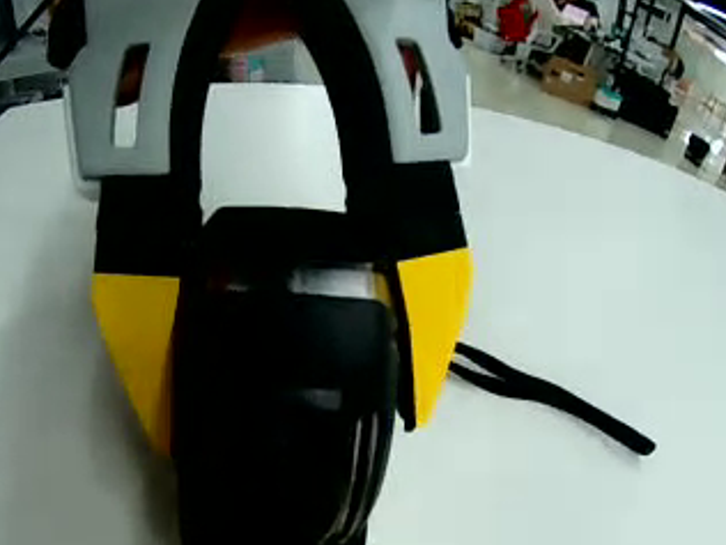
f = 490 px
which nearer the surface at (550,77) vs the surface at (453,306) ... The surface at (453,306).
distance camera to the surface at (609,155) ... 0.50 m.
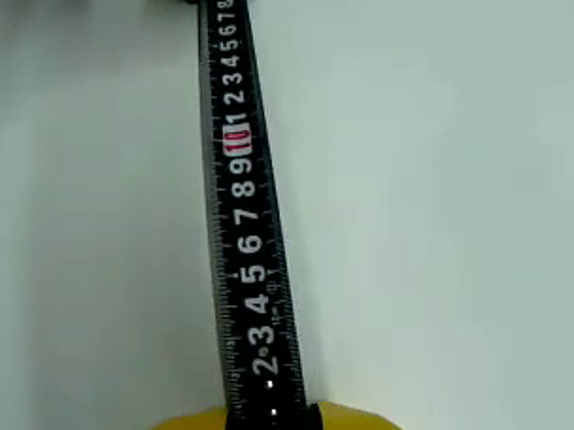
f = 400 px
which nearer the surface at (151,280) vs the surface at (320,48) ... The surface at (151,280).
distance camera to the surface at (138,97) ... 0.16 m.
